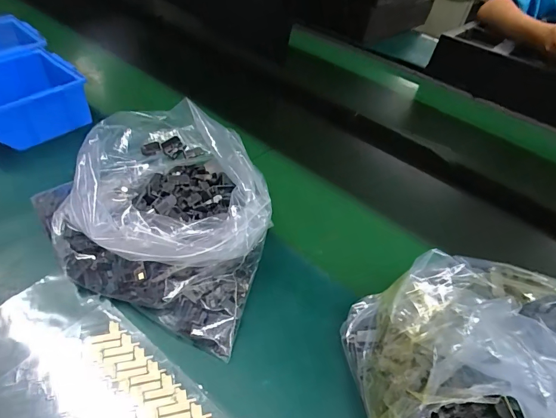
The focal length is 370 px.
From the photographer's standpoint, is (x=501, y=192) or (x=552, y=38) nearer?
(x=501, y=192)

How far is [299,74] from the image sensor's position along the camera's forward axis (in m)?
0.83

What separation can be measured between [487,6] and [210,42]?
2.532 feet

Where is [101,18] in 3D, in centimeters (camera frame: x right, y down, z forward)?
(-36.5, -39.3, 76.6)

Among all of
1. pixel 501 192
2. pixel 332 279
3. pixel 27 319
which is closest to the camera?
pixel 27 319

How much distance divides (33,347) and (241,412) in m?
0.18

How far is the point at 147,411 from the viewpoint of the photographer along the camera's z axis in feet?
0.90

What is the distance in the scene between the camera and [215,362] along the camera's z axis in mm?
306

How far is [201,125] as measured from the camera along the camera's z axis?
0.39 meters

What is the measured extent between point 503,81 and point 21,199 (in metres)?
0.89

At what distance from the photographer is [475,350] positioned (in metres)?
0.22

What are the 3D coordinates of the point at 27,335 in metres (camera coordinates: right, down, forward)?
(-0.206, 0.104, 0.306)

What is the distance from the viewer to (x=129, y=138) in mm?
388

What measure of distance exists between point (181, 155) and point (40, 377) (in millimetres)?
230

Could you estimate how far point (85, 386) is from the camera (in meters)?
0.28

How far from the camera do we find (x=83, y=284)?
32.9 cm

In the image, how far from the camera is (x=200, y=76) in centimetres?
81.7

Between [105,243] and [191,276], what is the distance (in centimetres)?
7.6

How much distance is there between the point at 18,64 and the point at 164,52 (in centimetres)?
33.1

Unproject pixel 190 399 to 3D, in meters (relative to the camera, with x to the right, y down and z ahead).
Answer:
(-0.067, 0.145, 0.282)

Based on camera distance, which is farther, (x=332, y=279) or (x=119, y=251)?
(x=332, y=279)

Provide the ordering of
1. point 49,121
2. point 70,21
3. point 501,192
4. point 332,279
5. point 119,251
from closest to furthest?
point 119,251 < point 332,279 < point 49,121 < point 501,192 < point 70,21
